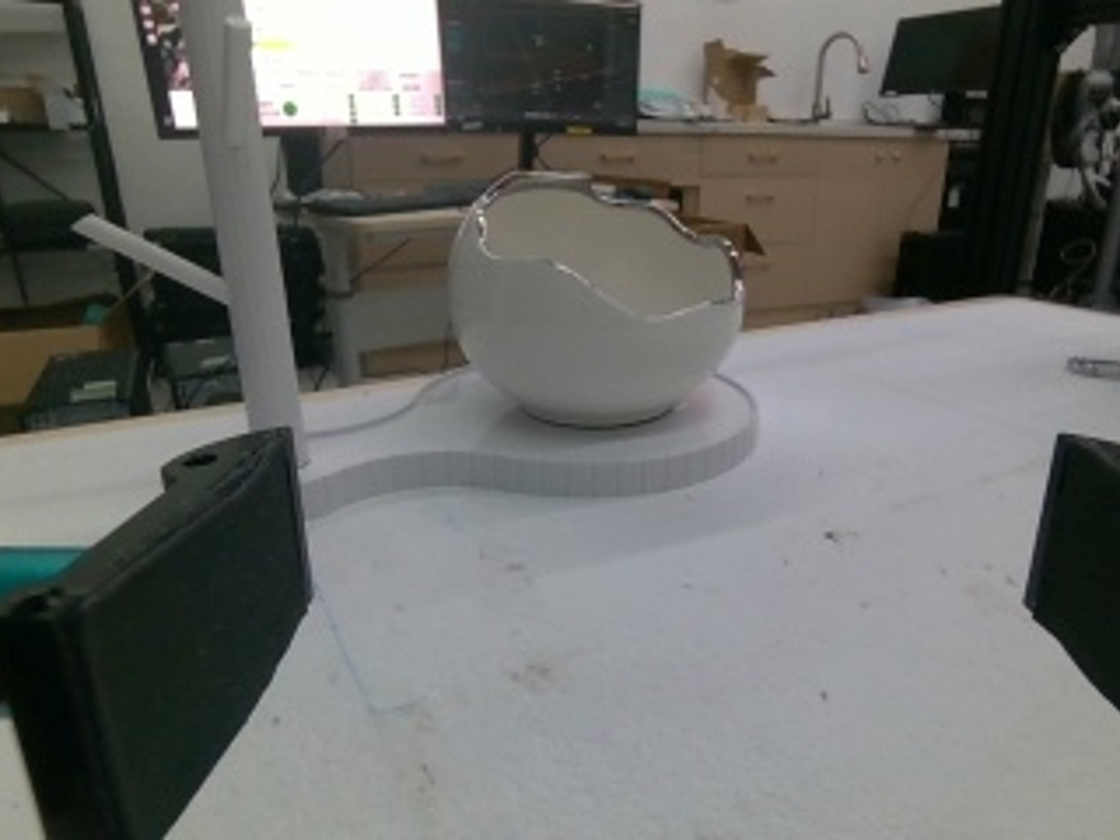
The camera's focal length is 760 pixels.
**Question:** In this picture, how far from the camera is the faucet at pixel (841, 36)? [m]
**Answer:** 3.121m

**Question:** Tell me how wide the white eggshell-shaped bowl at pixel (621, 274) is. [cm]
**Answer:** 12.4cm

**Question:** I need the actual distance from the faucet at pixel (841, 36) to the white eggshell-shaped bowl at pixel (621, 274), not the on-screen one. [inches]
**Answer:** 129.1in

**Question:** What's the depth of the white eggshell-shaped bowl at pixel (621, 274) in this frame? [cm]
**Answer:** 39.4cm

